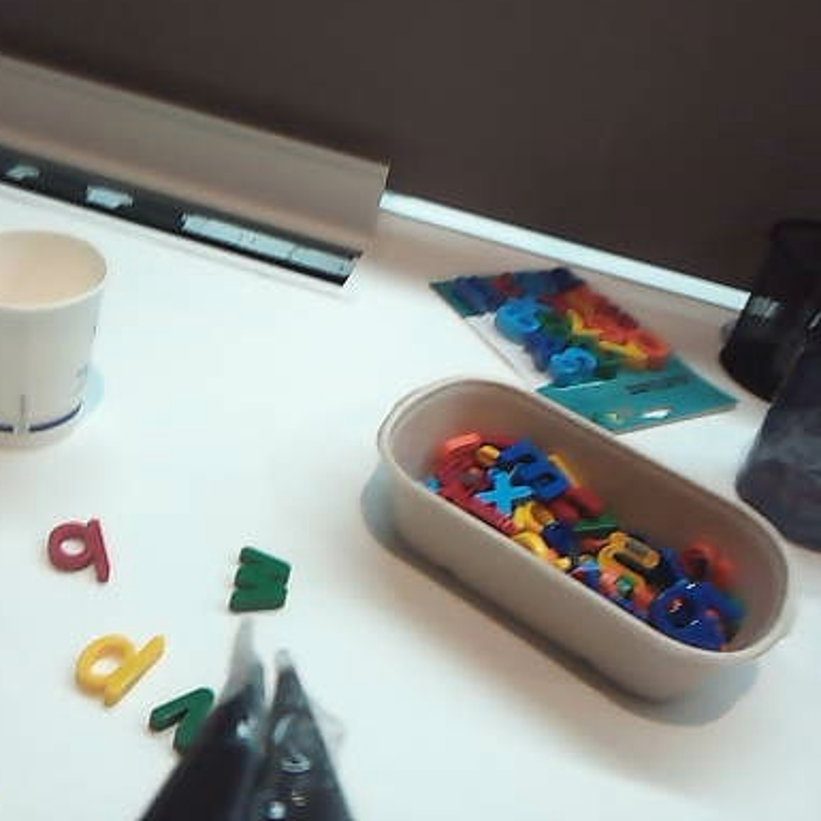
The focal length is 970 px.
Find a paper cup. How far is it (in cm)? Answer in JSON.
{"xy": [24, 288], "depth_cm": 47.8}
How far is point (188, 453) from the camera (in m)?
0.483
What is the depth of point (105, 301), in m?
0.585
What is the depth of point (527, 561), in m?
0.396
